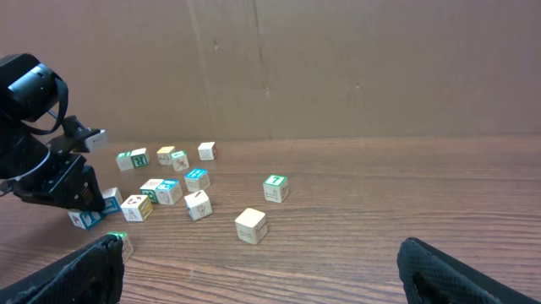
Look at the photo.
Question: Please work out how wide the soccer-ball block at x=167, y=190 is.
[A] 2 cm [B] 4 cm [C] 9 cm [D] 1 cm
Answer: B

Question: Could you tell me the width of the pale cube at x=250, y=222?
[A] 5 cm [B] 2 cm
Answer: A

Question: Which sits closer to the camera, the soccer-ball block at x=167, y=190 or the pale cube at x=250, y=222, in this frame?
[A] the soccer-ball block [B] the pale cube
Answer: B

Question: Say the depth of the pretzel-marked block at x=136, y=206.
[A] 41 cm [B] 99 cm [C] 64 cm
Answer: A

